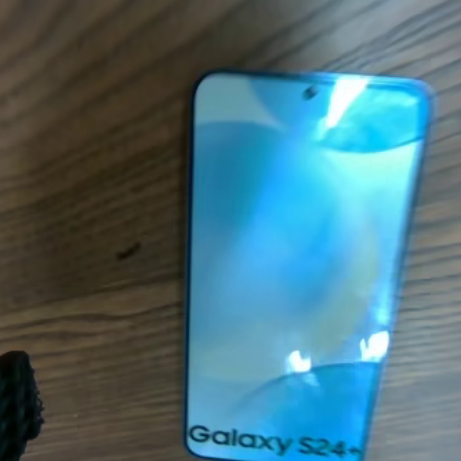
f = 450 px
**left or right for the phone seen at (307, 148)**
right

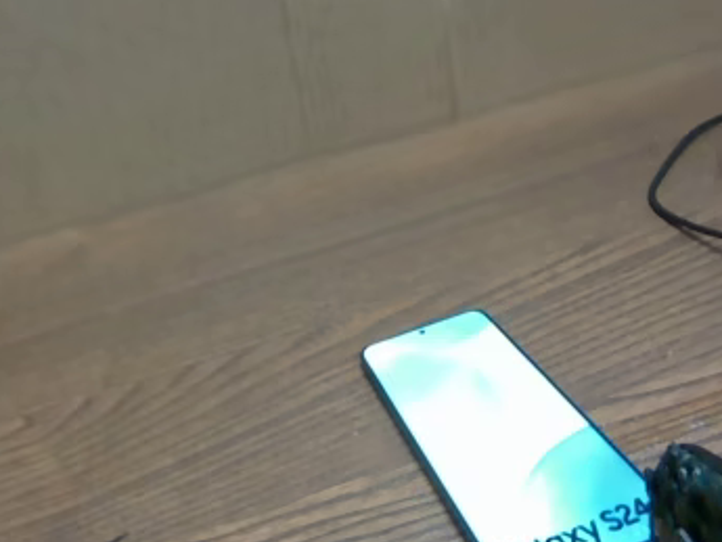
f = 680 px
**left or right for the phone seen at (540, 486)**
right

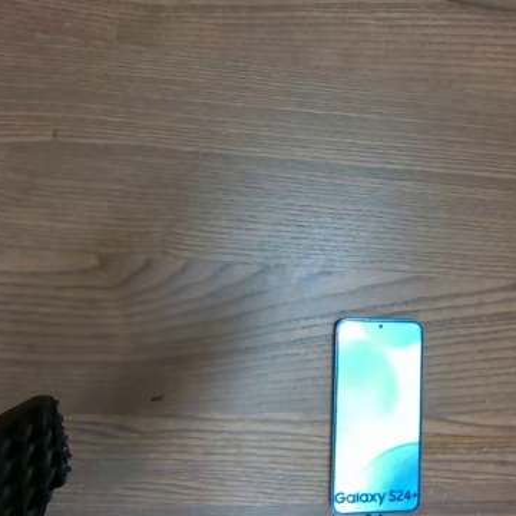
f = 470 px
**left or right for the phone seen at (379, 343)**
right

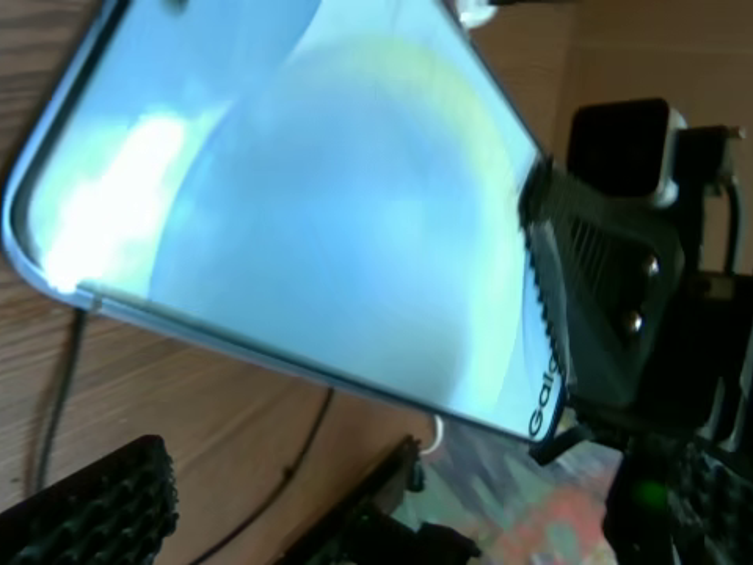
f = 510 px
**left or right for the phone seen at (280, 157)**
left

